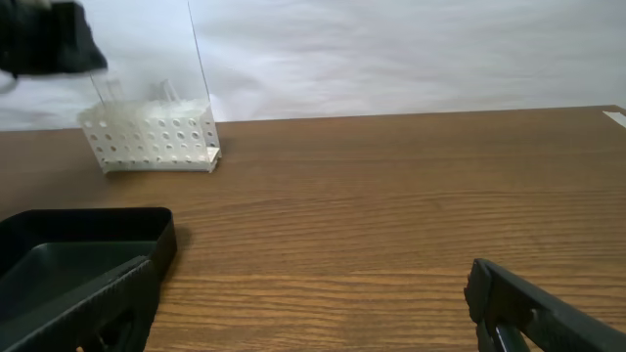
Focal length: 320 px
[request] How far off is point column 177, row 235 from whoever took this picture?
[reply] 36.4 centimeters.
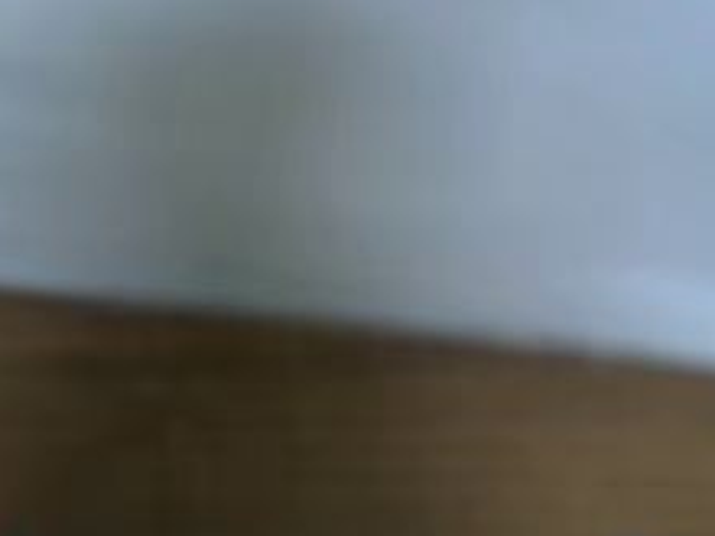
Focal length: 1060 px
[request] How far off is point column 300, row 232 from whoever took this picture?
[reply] 28.1 centimeters.
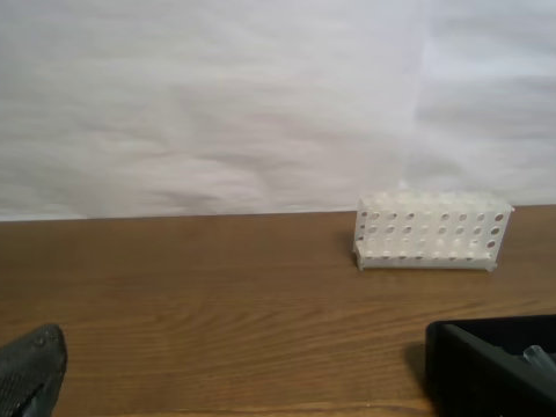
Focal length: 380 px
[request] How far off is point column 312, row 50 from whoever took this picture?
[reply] 56.5 centimeters.
